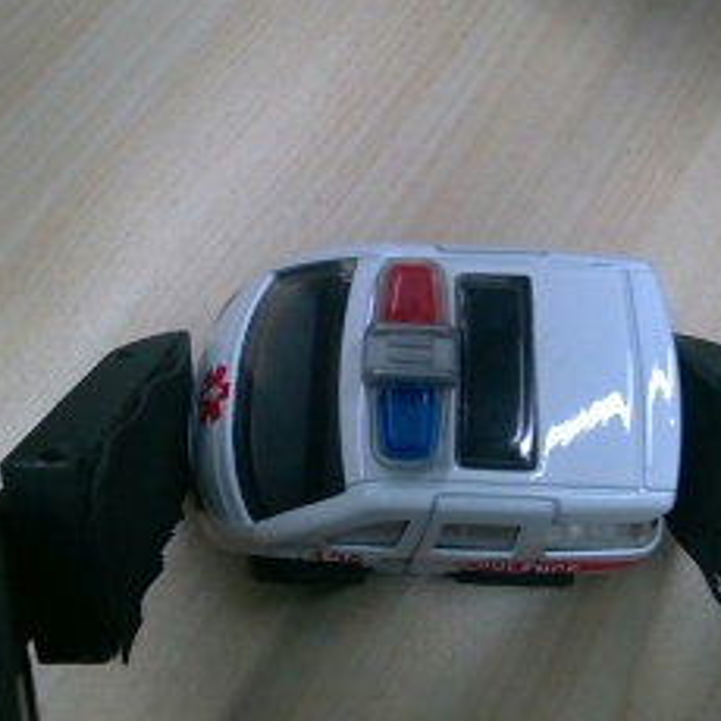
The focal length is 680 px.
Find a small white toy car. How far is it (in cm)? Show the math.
Pixel: (440, 405)
Opposite edges: (195, 412), (678, 412)
Span in pixels = 678 - 195 = 483 px
Actual span ≈ 5.6 cm
Depth = focal length × actual span / span in pixels = 680 × 5.6 / 483 = 7.9 cm
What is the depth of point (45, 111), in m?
0.13
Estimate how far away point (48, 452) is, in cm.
6.5
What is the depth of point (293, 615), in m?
0.10
